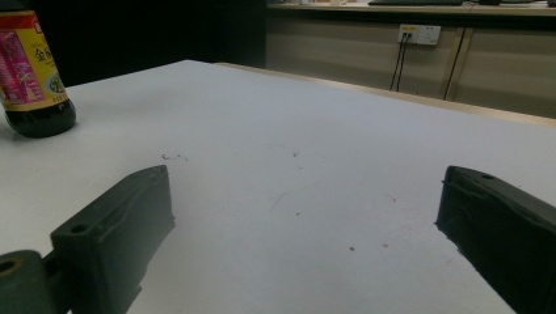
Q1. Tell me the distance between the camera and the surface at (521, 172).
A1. roughly 25.4 cm

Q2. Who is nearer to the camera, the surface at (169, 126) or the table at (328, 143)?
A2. the table at (328, 143)

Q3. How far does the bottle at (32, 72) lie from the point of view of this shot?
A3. roughly 30.5 cm

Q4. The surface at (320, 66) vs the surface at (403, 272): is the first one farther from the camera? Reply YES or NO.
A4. YES

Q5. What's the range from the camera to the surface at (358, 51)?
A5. roughly 148.3 cm

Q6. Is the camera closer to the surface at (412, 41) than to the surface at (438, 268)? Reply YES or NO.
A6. NO

